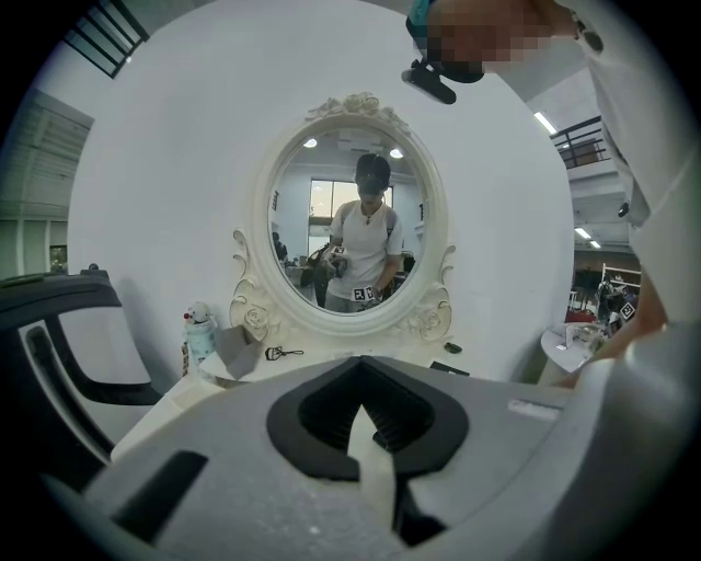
Along the viewing direction, how far away is pixel [356, 207]? [centimetres]

44.9 centimetres

How far off is pixel [503, 248] from whoever took this picture? [centimetres]

48.8 centimetres

Give me the range from the camera to pixel [464, 254]. [centimetres]

46.2 centimetres

